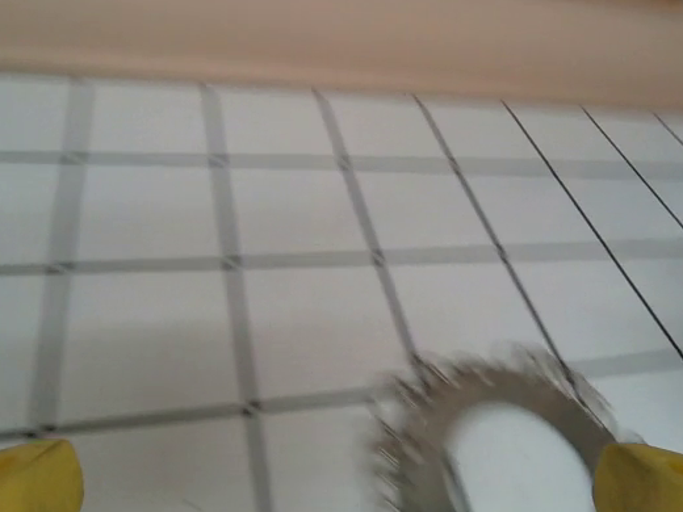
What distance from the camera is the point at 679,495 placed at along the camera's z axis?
0.07m

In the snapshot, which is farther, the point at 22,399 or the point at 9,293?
the point at 9,293

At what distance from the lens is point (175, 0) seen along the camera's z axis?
43.5cm

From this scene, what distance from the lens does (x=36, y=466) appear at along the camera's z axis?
3.11 inches

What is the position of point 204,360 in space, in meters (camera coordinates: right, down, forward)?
(-0.075, 0.057, 0.280)

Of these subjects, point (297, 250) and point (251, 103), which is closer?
point (297, 250)

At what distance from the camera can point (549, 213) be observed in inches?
17.24

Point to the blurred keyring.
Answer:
(427,504)

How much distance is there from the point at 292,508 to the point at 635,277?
31.8 centimetres

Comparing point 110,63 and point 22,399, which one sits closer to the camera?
point 22,399

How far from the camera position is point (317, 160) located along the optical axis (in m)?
0.42

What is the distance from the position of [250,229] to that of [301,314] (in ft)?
0.25

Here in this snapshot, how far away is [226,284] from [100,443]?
11.5 cm

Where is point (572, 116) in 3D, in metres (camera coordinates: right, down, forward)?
(0.245, -0.148, 0.562)

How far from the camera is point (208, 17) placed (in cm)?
45.1

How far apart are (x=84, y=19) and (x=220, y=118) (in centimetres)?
14.0

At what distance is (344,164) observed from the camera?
16.57 inches

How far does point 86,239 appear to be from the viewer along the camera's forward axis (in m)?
0.32
